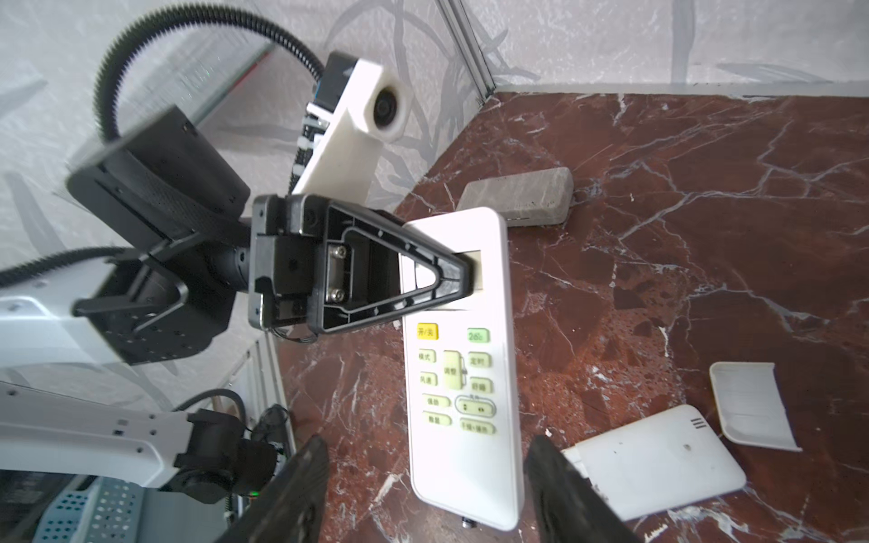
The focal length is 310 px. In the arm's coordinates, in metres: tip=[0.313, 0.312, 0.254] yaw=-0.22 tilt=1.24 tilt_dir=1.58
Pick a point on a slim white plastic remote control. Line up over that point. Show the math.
Slim white plastic remote control: pixel (460, 359)
Spot straight below the gripper: (493, 476)
Offset right in the image ≈ 0.002 m
Offset up in the image ≈ 0.040 m
Image right, in the arm's axes = (cos(yaw), sin(yaw)) = (cos(-0.22), sin(-0.22)) = (0.976, -0.218)
Image up, in the arm's axes = (-sin(yaw), cos(yaw)) = (0.218, 0.976)
Move = offset right × image right + offset up × image up = 0.002 × (0.976, -0.218) + 0.040 × (0.218, 0.976) = (0.011, 0.039) m
Goal = tip + move = (0.313, 0.312) + (0.011, 0.039) = (0.324, 0.351) m
Distance to move = √(0.011² + 0.039²) = 0.041 m
Lined up before moving (within 0.02 m)? 0.041 ≥ 0.02, so no
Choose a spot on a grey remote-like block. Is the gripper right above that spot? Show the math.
Grey remote-like block: pixel (529, 198)
Spot straight below the gripper: (493, 476)
Offset right in the image ≈ 0.044 m
Offset up in the image ≈ 0.312 m
Image right, in the arm's axes = (cos(yaw), sin(yaw)) = (cos(-0.22), sin(-0.22)) = (0.976, -0.218)
Image up, in the arm's axes = (-sin(yaw), cos(yaw)) = (0.218, 0.976)
Move = offset right × image right + offset up × image up = 0.044 × (0.976, -0.218) + 0.312 × (0.218, 0.976) = (0.111, 0.295) m
Goal = tip + move = (0.313, 0.312) + (0.111, 0.295) = (0.424, 0.607) m
Distance to move = √(0.111² + 0.295²) = 0.315 m
Lined up (within 0.02 m)? 0.315 ≥ 0.02, so no
